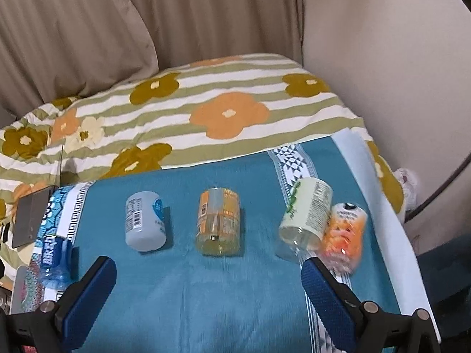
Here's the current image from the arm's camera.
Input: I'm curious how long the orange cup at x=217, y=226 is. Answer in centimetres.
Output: Approximately 9.6 centimetres.
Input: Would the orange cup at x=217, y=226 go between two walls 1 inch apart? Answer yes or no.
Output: No
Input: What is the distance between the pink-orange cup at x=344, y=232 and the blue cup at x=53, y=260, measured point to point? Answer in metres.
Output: 0.437 metres
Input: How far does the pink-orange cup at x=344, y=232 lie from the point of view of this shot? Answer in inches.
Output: Depth: 9.4 inches.
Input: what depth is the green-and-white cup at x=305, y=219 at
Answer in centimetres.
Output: The camera is 25.4 centimetres from the green-and-white cup at x=305, y=219.
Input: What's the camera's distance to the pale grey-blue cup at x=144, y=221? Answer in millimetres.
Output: 301 millimetres or so.
